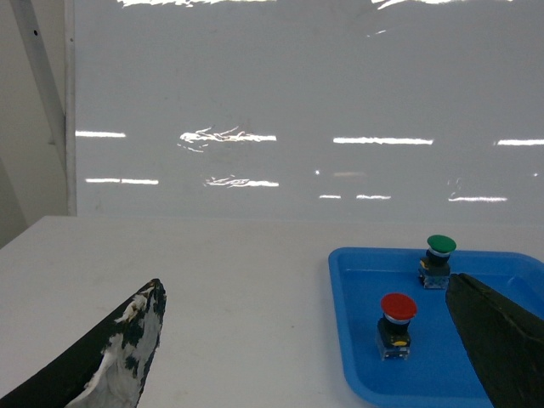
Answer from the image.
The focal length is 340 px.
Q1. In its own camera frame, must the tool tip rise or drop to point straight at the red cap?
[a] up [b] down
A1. [b] down

